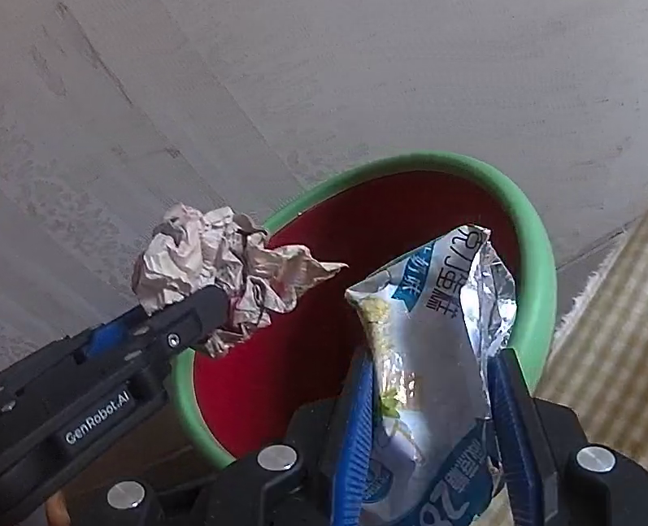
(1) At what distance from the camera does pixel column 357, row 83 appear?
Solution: 43.5 cm
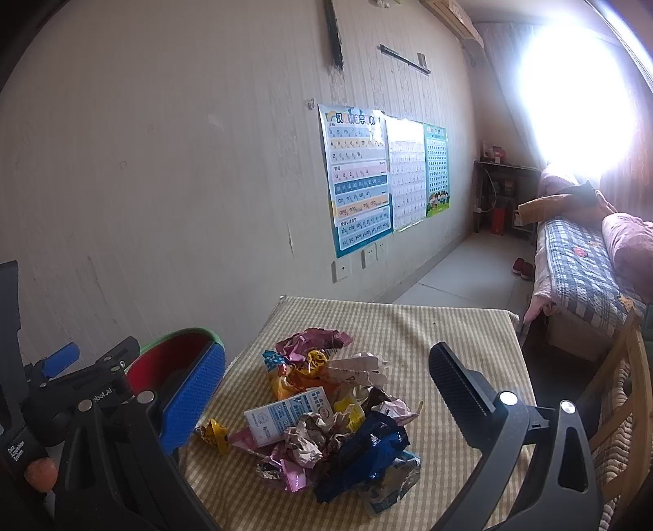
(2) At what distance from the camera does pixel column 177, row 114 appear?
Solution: 45.2 cm
